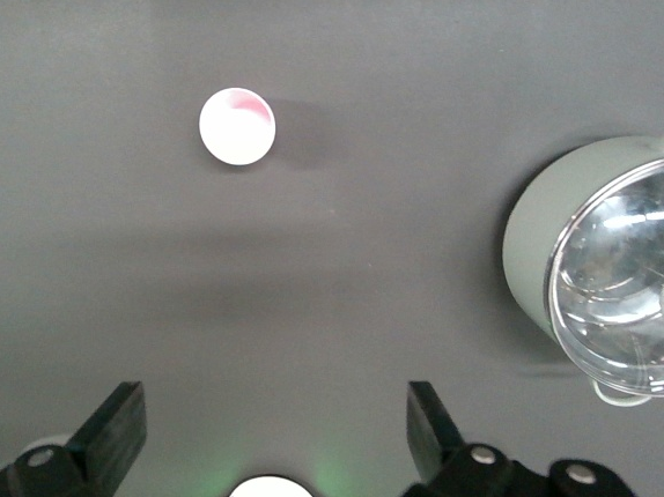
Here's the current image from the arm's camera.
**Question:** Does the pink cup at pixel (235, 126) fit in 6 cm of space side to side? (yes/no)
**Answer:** no

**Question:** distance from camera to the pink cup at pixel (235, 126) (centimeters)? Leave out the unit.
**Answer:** 51.7

